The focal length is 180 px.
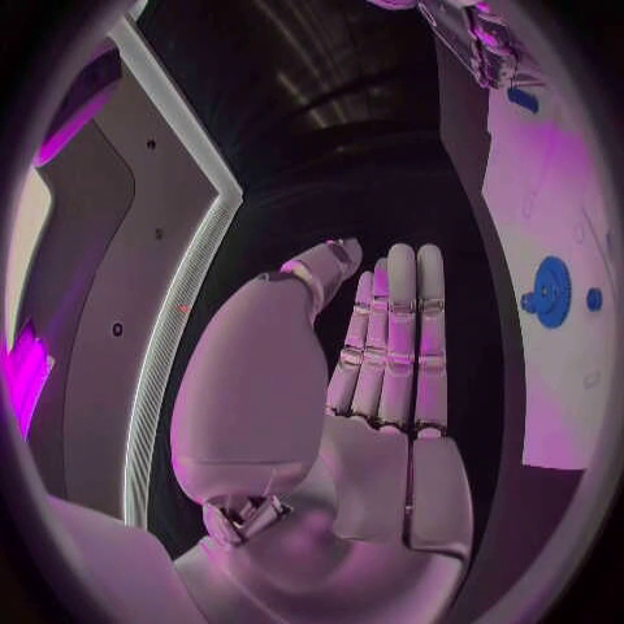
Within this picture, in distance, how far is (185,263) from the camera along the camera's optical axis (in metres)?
1.312

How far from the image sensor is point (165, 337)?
1.185 meters

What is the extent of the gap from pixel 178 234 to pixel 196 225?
19.6 cm

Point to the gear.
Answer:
[551, 293]

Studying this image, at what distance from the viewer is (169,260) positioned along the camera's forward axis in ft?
3.986

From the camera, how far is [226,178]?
150.9cm

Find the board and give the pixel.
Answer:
[560,391]

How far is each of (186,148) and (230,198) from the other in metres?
0.631

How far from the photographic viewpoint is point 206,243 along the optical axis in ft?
4.627

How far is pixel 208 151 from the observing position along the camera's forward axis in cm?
130.8

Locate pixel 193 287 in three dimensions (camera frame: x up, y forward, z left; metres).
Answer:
(0.176, 1.340, 1.076)

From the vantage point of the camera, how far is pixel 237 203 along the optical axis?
1.607 metres

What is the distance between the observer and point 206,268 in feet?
4.602

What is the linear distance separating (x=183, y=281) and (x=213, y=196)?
0.756 meters

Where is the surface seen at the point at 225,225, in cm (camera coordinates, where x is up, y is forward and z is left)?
(68.2, 151.3, 86.5)
